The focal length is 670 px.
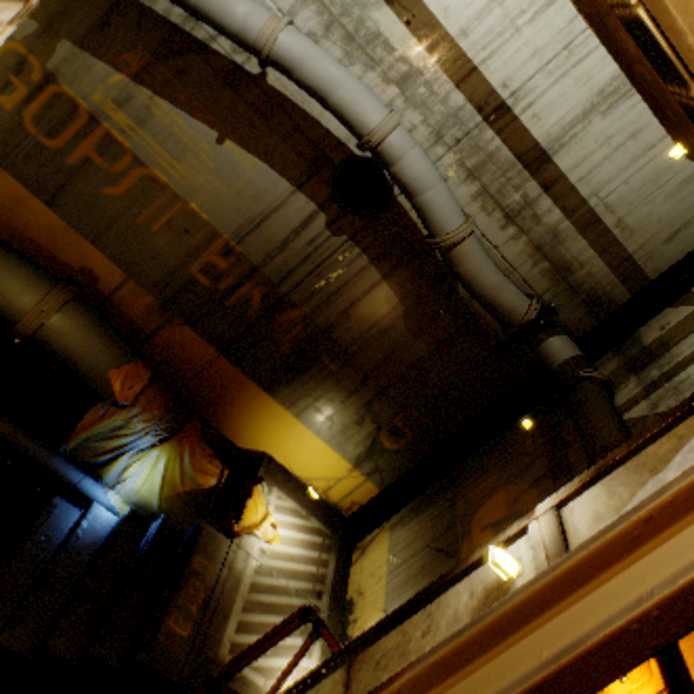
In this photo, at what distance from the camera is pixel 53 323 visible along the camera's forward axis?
9074 mm

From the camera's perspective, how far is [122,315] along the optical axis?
1030 centimetres

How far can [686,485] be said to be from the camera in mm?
2838

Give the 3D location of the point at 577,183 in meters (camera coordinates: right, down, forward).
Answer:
(3.16, -2.24, 8.63)

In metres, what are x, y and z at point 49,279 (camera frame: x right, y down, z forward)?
(-3.58, -0.88, 9.15)

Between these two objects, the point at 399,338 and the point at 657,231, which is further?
the point at 399,338

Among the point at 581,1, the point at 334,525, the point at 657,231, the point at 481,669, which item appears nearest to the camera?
the point at 481,669

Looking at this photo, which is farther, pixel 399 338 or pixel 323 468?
pixel 323 468

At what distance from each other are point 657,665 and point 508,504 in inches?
136

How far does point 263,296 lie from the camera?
32.6 feet

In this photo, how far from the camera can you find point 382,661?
163 inches

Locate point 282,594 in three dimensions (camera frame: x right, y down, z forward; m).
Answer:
(-0.75, 3.18, 9.40)

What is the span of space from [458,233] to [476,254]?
16.0 inches

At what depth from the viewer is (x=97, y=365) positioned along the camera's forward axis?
9.31 meters

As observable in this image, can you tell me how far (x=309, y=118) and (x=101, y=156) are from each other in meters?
2.73

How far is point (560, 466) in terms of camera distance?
8321 mm

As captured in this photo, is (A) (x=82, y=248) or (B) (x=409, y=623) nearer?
(B) (x=409, y=623)

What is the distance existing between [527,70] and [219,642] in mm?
7725

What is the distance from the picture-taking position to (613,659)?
2738 mm

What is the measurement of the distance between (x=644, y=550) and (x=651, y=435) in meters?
0.72

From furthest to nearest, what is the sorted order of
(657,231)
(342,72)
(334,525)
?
(334,525) > (657,231) > (342,72)

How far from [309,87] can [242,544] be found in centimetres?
586

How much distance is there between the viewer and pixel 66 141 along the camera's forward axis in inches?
364
